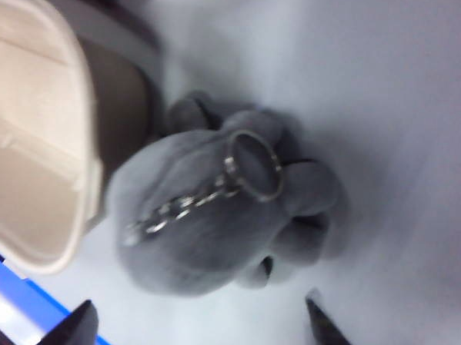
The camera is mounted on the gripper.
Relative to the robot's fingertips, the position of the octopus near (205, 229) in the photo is higher.
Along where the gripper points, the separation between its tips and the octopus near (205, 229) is 14 millimetres.
